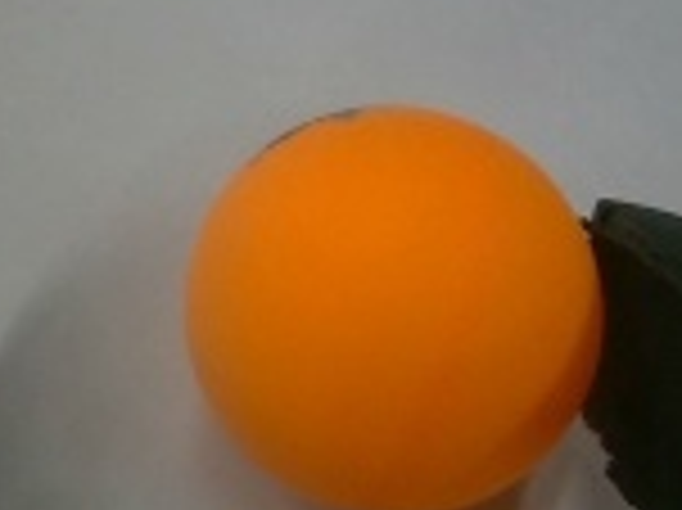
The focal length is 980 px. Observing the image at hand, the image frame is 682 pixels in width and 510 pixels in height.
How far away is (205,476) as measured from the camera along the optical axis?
0.362 ft

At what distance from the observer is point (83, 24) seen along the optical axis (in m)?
0.143

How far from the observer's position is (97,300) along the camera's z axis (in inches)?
4.69

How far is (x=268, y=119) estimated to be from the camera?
13.9 centimetres

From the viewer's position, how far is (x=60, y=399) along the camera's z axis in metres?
0.112

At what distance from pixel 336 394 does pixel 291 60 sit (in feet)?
0.239

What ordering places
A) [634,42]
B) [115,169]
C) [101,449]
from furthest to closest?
[634,42] → [115,169] → [101,449]

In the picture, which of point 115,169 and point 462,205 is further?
point 115,169

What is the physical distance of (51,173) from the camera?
0.420 feet

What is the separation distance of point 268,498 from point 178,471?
10 mm

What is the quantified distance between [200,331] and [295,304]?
12 millimetres

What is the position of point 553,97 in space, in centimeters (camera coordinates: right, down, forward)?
(3.0, -2.3, 15.0)

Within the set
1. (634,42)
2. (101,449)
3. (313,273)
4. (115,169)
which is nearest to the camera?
(313,273)

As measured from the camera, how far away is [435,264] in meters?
0.084

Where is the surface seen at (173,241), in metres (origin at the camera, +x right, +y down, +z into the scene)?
(-0.022, -0.002, 0.126)

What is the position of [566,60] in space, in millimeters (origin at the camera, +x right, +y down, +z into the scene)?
(33, -30, 155)

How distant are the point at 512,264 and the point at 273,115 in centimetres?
6.1

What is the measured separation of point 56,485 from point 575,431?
0.198 ft

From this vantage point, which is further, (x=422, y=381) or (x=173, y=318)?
(x=173, y=318)

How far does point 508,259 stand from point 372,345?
1.4 centimetres

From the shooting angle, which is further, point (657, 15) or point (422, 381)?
point (657, 15)

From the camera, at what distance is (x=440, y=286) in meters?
0.084

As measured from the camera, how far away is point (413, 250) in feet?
0.276
